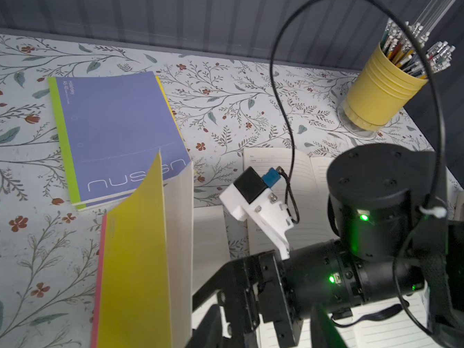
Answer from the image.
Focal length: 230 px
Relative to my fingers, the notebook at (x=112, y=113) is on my left.
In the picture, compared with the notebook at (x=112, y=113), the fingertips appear lower.
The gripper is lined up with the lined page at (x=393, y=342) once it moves 177mm to the right and 239mm down.
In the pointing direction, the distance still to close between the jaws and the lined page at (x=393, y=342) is 132mm.
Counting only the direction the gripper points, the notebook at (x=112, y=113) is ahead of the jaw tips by 297mm.
